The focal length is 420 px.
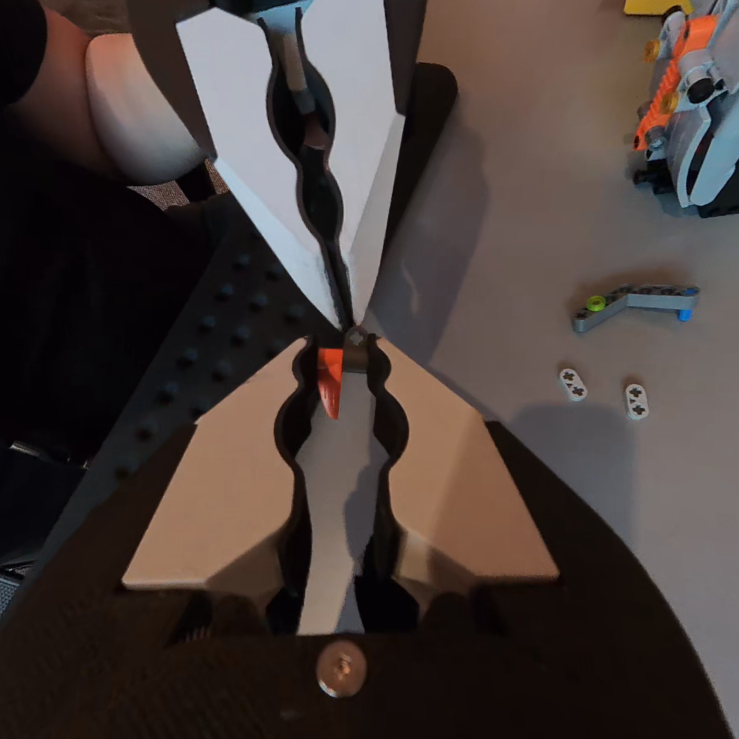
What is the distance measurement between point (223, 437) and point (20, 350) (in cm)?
22.0

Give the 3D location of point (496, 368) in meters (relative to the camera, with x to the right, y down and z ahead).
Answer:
(0.062, 0.000, 0.212)

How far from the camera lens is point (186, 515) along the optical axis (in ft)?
0.236

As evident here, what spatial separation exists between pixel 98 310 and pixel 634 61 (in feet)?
1.212

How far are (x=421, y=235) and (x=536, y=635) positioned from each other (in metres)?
0.224

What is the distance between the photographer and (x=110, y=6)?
190.2 cm

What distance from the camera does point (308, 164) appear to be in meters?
0.261

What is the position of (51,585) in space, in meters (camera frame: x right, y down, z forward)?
(-0.048, 0.032, 0.060)

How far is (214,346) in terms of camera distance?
8.80 inches

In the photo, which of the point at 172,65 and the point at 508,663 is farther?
the point at 172,65

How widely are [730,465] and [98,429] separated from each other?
335 millimetres

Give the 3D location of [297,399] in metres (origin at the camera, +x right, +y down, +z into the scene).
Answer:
(-0.018, 0.007, 0.102)

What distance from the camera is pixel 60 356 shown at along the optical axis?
248mm

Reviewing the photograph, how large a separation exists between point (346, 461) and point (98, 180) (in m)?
0.284

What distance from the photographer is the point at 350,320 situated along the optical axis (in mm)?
138

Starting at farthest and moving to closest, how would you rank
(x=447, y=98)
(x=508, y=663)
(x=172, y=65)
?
1. (x=447, y=98)
2. (x=172, y=65)
3. (x=508, y=663)

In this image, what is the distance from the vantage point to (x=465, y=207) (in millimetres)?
252

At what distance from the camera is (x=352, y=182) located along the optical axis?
4.95 inches

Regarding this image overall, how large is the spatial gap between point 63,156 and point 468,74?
305 millimetres

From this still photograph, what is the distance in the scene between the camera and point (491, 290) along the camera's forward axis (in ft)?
0.748

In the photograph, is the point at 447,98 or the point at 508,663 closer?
the point at 508,663

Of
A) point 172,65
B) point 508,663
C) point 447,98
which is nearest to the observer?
point 508,663
